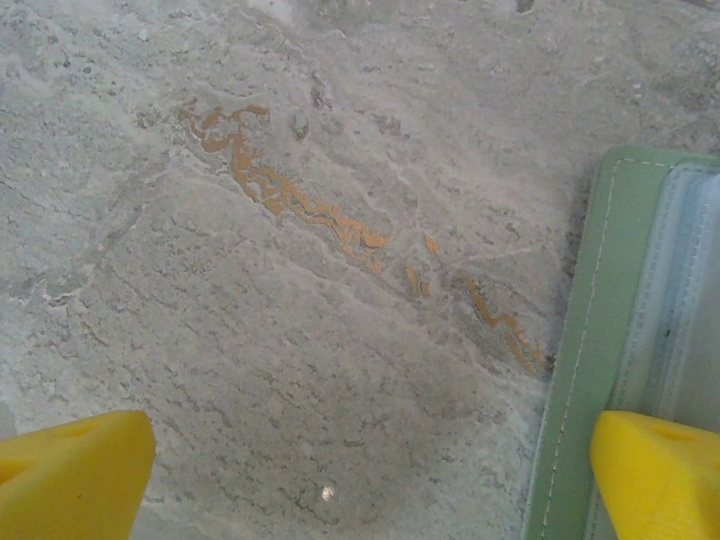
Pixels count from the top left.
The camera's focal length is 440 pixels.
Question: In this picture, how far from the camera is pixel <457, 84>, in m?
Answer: 0.110 m

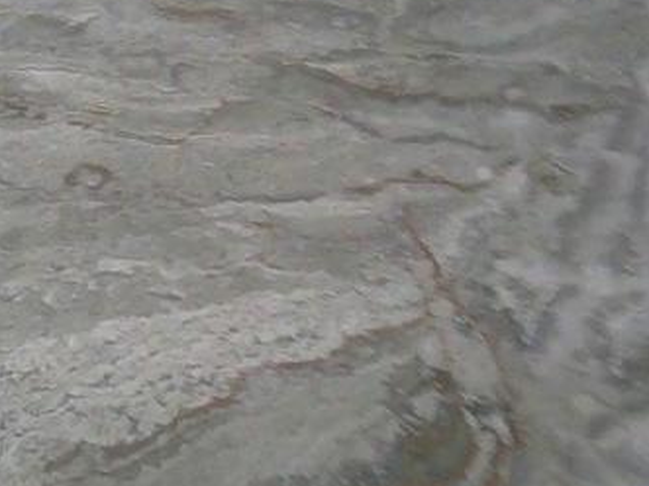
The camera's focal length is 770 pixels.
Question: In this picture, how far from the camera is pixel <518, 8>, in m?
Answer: 0.310 m

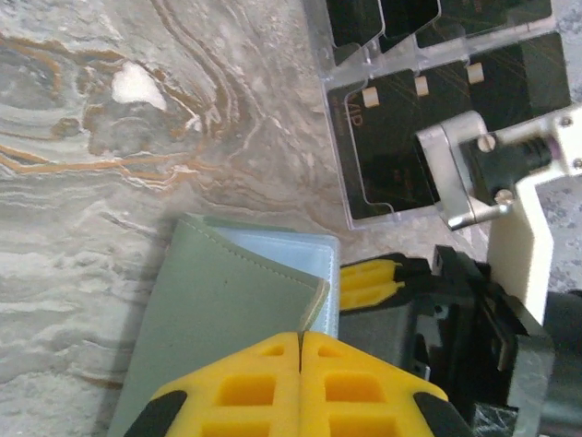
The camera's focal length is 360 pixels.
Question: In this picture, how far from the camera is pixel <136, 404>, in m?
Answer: 0.122 m

